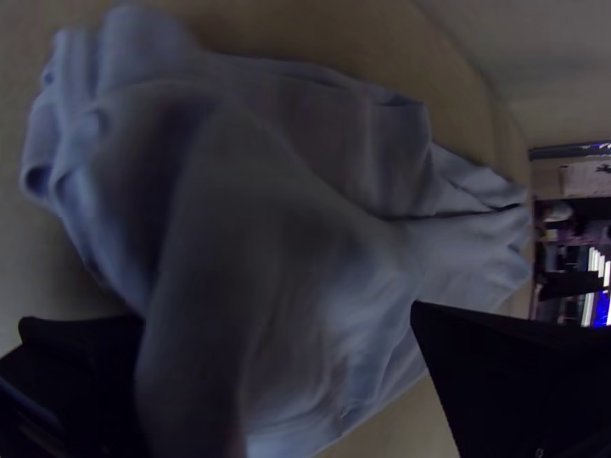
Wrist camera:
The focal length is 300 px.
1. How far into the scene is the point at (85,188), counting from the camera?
Roughly 7.3 cm
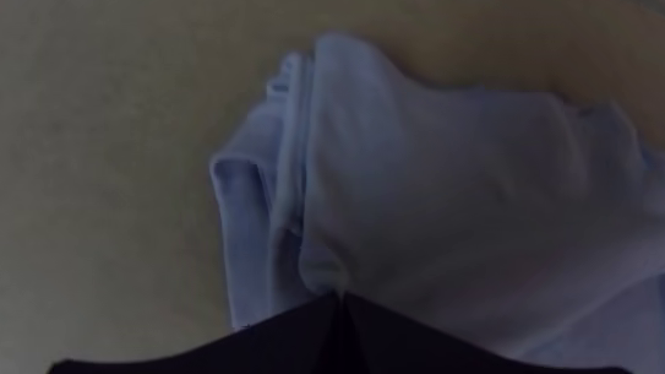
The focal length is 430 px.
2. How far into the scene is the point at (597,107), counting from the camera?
Roughly 22.0 cm
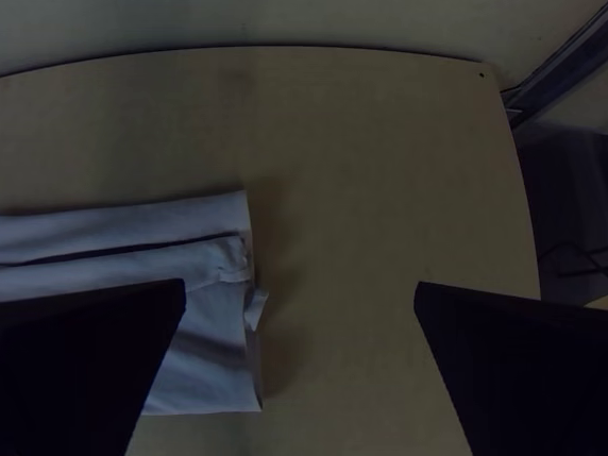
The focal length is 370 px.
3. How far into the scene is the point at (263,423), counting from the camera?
Roughly 28.5 cm
